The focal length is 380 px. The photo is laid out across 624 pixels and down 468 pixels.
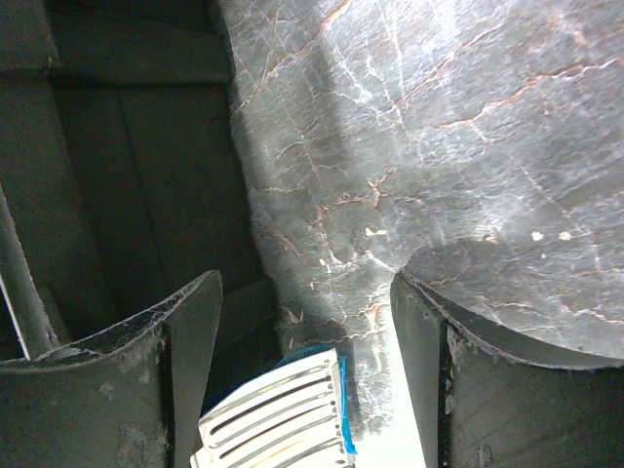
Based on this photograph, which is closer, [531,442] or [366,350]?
[531,442]

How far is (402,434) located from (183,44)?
0.20 metres

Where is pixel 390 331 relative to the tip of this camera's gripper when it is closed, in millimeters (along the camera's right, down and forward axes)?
(36, 23, 14)

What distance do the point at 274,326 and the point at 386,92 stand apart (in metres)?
0.14

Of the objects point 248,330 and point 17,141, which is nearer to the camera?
point 17,141

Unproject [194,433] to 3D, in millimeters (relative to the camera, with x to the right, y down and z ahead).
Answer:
(-35, 60, 116)

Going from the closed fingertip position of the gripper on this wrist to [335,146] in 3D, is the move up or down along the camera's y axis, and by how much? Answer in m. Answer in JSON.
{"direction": "up", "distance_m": 0.054}

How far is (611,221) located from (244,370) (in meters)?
0.15

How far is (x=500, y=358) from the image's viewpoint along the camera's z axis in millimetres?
68

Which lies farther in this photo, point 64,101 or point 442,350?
point 64,101

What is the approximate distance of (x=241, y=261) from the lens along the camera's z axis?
0.20m

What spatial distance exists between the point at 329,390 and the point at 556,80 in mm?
144

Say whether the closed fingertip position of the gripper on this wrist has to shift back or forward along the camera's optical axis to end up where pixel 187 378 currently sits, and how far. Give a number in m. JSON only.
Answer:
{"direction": "back", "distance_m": 0.041}

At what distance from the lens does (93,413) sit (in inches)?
2.41

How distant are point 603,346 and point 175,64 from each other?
0.19 meters

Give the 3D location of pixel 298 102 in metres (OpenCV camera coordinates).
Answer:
(-0.005, -0.057, 0.164)

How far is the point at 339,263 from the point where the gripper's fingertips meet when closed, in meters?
0.03

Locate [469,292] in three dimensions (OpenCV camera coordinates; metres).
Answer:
(0.057, 0.020, 0.135)

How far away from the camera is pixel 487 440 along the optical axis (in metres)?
0.07

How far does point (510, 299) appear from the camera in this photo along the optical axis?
4.99 inches

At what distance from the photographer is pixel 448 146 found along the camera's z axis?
0.13 metres

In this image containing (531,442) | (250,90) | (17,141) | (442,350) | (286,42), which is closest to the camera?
(531,442)

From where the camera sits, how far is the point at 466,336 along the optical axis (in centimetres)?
8.4

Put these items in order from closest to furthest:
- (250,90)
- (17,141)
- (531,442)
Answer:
1. (531,442)
2. (17,141)
3. (250,90)

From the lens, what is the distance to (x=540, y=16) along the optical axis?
10.2cm

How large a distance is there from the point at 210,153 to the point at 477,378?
0.15 metres

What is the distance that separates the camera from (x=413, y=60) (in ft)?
0.42
